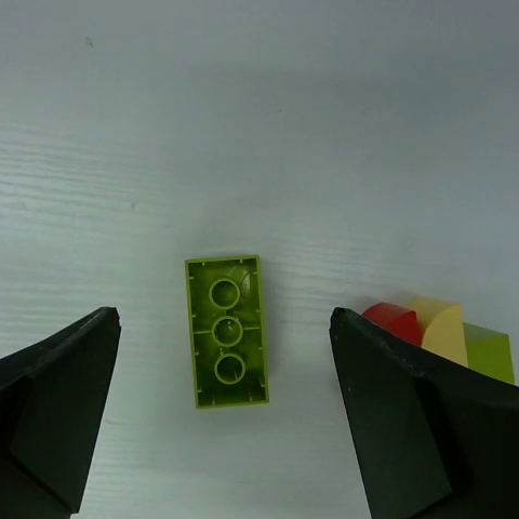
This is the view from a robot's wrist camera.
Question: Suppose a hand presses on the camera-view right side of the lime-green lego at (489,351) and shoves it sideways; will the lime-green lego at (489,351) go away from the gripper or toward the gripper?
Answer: toward the gripper

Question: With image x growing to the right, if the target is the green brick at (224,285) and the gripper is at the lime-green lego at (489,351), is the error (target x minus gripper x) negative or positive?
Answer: negative

